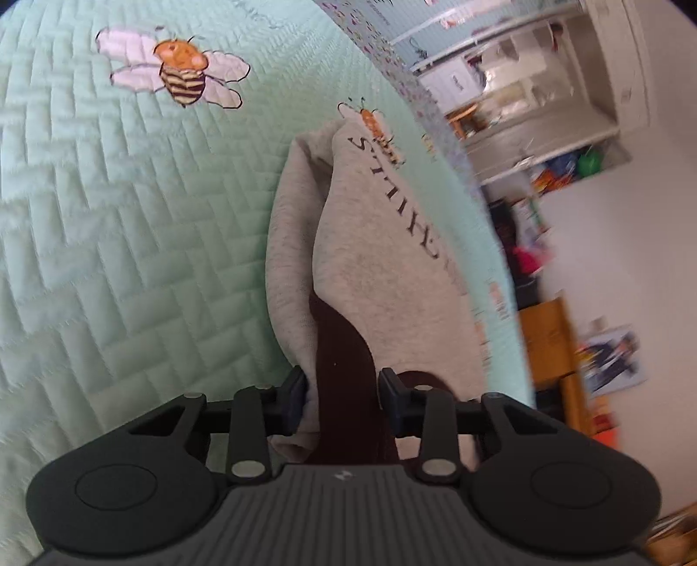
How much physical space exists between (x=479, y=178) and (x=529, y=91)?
1.334m

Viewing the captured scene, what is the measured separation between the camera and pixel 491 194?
256.1 centimetres

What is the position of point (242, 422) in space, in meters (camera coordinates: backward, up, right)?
(-0.081, -0.034, -0.027)

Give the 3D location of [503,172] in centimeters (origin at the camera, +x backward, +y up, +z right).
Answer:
(-245.8, 108.9, 140.0)

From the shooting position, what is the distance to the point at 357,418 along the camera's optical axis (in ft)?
0.441

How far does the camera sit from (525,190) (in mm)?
2418

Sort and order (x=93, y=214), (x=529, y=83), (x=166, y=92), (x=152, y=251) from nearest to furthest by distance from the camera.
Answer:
1. (x=93, y=214)
2. (x=152, y=251)
3. (x=166, y=92)
4. (x=529, y=83)

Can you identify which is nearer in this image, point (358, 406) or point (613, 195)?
point (358, 406)

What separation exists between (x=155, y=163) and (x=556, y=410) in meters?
1.820

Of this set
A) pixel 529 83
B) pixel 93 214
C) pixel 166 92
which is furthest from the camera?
pixel 529 83

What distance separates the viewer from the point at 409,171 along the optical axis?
536mm

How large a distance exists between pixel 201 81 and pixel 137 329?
193 millimetres

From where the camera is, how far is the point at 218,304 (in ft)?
0.512

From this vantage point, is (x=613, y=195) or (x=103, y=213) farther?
(x=613, y=195)

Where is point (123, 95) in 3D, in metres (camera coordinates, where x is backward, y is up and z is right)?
(-0.132, 0.120, -0.131)

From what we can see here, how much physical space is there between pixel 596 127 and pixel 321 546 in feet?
10.999

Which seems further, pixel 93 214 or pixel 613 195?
pixel 613 195

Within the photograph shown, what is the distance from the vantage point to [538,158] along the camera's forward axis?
2.263 metres

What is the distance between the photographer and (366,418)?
13.5cm

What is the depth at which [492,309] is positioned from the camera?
71.7cm

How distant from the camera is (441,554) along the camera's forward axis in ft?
0.126

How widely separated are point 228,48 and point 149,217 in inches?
8.55

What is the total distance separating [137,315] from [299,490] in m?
0.105
